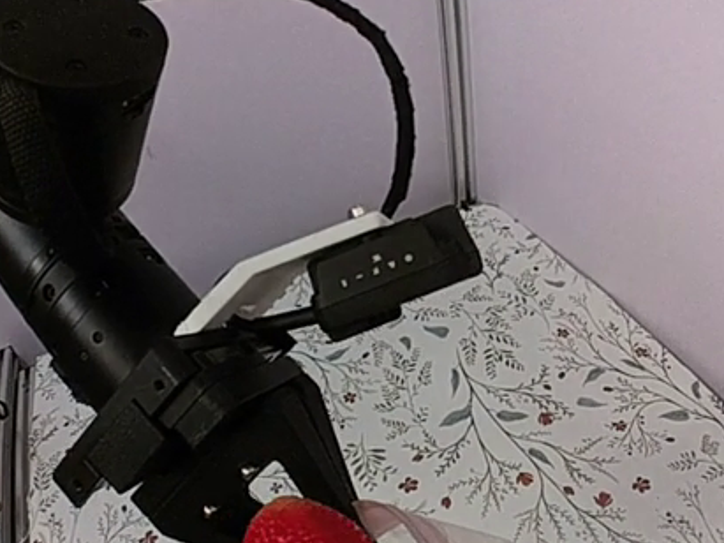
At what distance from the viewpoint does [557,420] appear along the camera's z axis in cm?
54.9

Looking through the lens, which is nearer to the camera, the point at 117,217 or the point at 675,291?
the point at 117,217

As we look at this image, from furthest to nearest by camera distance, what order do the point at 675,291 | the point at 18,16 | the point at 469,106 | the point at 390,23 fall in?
the point at 469,106 > the point at 390,23 > the point at 675,291 > the point at 18,16

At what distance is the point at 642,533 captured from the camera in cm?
43.4

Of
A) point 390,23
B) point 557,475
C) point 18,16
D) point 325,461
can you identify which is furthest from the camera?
point 390,23

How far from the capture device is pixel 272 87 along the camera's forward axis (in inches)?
29.53

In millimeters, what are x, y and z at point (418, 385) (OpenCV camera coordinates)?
(59, 118, 616)

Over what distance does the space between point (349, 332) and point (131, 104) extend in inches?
3.77

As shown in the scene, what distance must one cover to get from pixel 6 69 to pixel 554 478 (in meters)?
0.51

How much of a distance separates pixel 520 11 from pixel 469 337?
396mm

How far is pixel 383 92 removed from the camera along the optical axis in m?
0.82

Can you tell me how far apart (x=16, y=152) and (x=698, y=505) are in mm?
546

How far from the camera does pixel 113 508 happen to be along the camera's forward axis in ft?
1.73

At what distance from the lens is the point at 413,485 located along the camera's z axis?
0.52 meters

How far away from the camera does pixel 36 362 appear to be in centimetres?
73.2

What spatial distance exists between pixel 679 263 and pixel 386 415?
0.34 meters

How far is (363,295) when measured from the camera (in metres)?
0.18

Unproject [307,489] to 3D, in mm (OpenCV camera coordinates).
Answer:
(-17, 68, 180)

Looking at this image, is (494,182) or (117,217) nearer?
(117,217)

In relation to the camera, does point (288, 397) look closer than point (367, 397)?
Yes

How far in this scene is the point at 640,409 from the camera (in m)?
0.54

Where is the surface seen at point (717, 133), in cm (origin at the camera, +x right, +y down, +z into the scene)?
(31.5, -12.6, 46.0)

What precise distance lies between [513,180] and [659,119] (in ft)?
1.01
